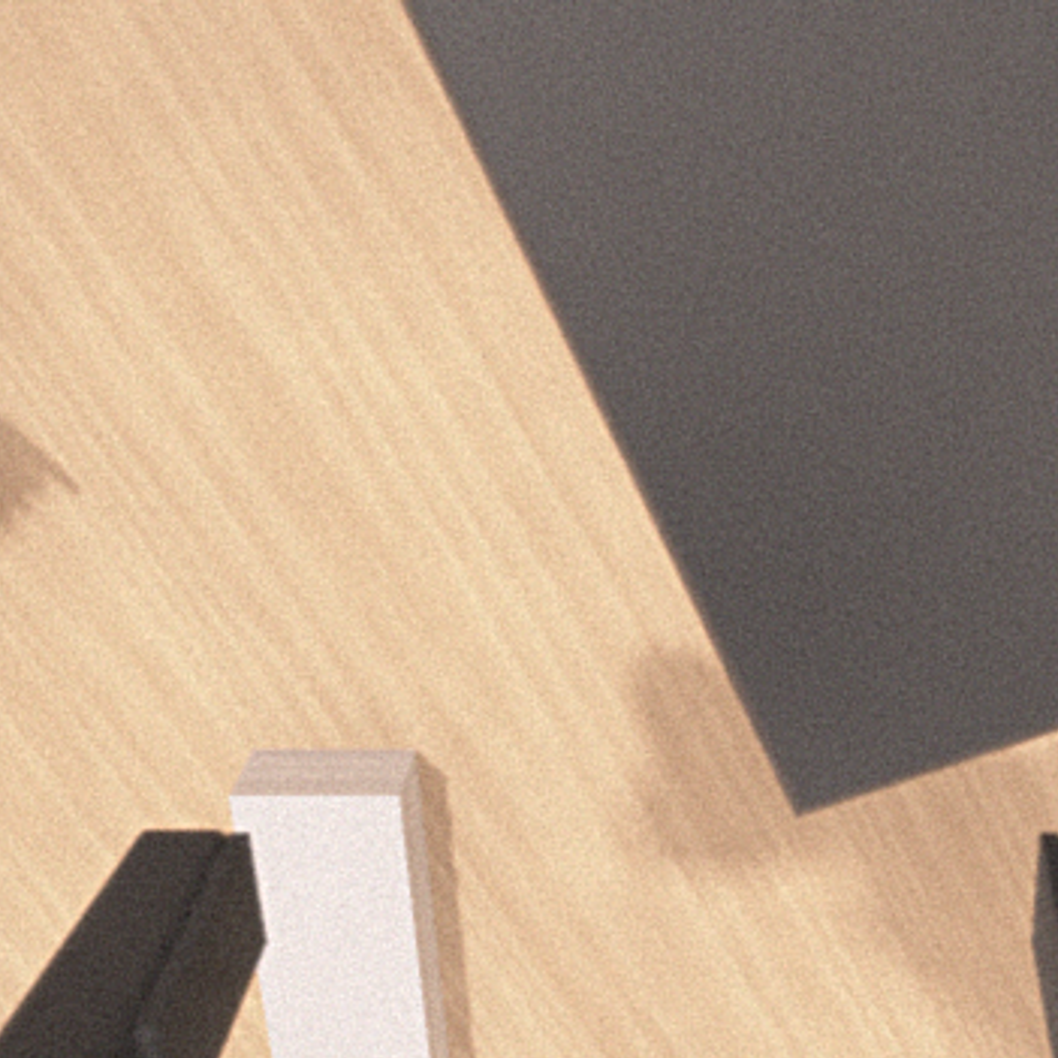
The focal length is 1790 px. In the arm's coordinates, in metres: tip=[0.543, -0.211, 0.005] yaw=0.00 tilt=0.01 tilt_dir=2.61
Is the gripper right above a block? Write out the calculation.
Block: at (345, 917)
Where the gripper would land: (702, 457)
Gap right in the picture ≈ -0.041 m
Gap up in the picture ≈ -0.052 m
Picture right, in the arm's axes = (cos(yaw), sin(yaw)) = (cos(0.00), sin(0.00)) = (1.000, 0.000)
Picture up, in the arm's axes = (-sin(yaw), cos(yaw)) = (0.000, 1.000)
Move = gap right * picture right + gap up * picture up = -0.041 * (1.000, 0.000) + (-0.052) * (0.000, 1.000) = (-0.041, -0.052) m
Target = tip + move = (0.543, -0.211) + (-0.041, -0.052) = (0.502, -0.263) m
Length of the move = sqrt((-0.041)^2 + (-0.052)^2) = 0.066 m
Lined up (within 0.02 m)? 0.066 >= 0.02, so no
